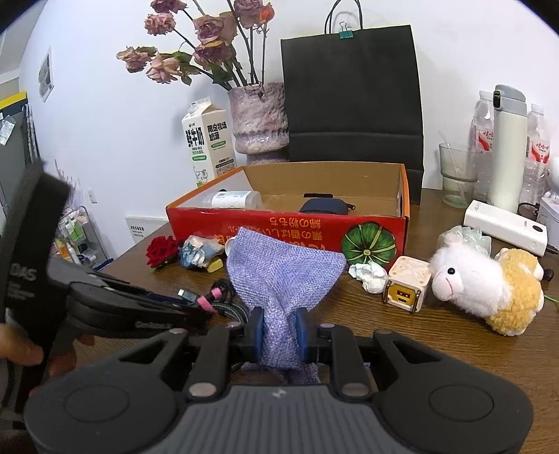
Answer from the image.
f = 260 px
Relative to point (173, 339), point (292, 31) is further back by 348 mm.
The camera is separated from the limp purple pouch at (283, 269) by 179 mm.
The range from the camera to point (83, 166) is 1133 mm.
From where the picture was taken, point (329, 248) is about 279 mm away.
